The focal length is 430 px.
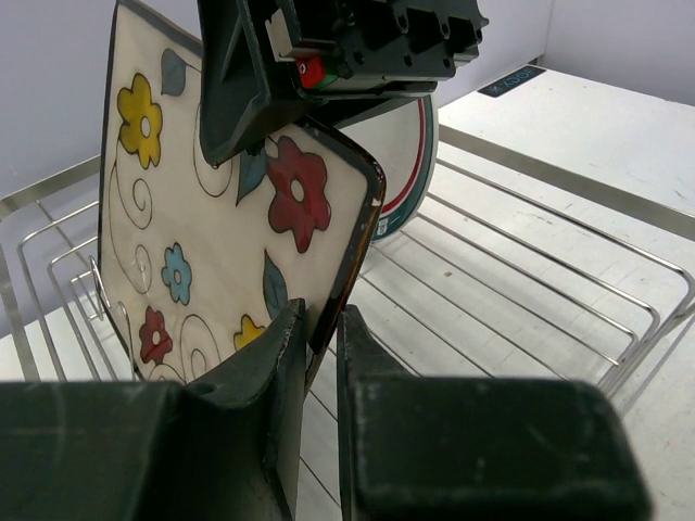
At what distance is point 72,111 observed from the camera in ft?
1.132

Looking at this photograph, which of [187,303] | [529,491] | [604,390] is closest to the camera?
[529,491]

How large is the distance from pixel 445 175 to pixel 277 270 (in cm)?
34.9

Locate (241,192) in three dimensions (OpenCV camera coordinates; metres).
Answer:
(-0.037, -0.027, 0.163)

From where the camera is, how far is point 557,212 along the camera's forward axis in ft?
1.287

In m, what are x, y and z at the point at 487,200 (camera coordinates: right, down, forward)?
(0.147, -0.064, 0.423)

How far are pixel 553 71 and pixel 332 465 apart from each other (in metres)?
0.601

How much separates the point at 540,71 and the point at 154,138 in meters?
0.587

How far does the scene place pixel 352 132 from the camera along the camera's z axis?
11.66 inches

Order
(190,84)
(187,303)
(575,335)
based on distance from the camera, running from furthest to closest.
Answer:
(575,335)
(187,303)
(190,84)

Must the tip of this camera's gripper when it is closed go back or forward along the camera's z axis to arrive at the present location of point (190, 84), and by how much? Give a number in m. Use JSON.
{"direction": "forward", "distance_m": 0.028}

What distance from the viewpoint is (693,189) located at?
1.276ft

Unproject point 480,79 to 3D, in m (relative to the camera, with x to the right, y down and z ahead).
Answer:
(0.197, -0.258, 0.591)

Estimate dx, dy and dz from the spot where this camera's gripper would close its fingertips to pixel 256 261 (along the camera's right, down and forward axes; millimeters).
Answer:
(-26, -18, 15)

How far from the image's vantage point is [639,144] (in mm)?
448

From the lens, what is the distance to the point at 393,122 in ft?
0.927

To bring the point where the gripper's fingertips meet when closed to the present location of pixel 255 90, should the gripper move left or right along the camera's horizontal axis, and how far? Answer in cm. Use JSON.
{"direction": "left", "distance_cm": 2.1}

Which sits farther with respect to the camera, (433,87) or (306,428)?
(306,428)

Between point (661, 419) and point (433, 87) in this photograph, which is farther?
point (661, 419)

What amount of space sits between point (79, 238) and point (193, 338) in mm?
256

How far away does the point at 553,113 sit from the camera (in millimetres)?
516

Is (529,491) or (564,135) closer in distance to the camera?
(529,491)

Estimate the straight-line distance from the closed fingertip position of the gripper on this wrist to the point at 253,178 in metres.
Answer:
0.055

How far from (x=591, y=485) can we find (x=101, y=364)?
0.391 metres

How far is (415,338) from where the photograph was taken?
32.3 centimetres

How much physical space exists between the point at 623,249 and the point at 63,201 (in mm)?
482

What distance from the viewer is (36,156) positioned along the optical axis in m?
0.346
